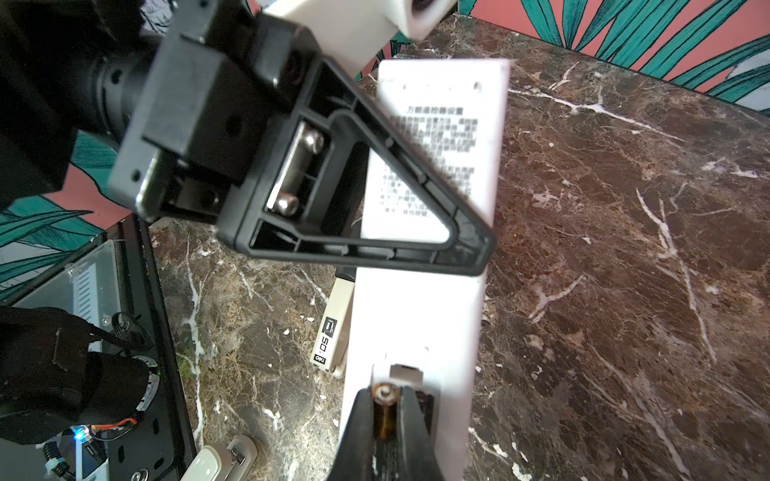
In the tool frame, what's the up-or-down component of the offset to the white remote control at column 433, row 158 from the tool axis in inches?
You need 2.8 in up.
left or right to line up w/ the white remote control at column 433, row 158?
Pretty sure it's right.
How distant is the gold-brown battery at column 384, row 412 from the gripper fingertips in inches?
0.6 in from the fingertips.
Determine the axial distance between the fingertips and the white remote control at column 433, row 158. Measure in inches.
1.5 in forward.
